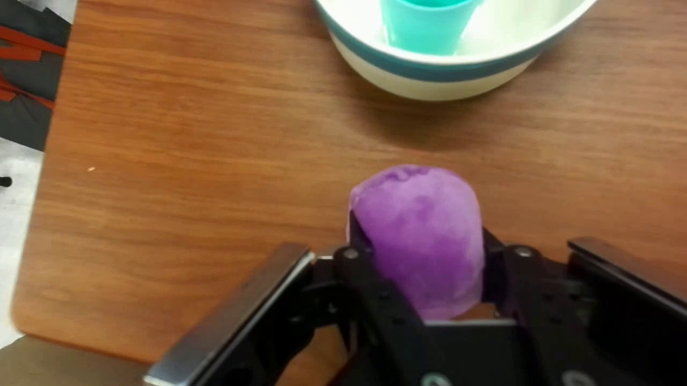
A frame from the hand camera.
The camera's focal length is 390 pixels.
(1) So which is further, the point at (23, 206) or the purple plush toy at (424, 236)?
Solution: the point at (23, 206)
(2) Which is further into the scene, the point at (434, 271) or the point at (435, 113)?
Solution: the point at (435, 113)
(3) The point at (463, 287) or the point at (89, 95): which one is nearer the camera?
Solution: the point at (463, 287)
(4) What's the z-distance of the point at (328, 44) from the camera?
Solution: 22.2 cm
(5) Please tell me the depth of the point at (585, 79) as seen from the camera.
Solution: 20.1 cm
(6) Please estimate how far the purple plush toy at (424, 236) lies from the point at (328, 44).
Solution: 13.4 cm
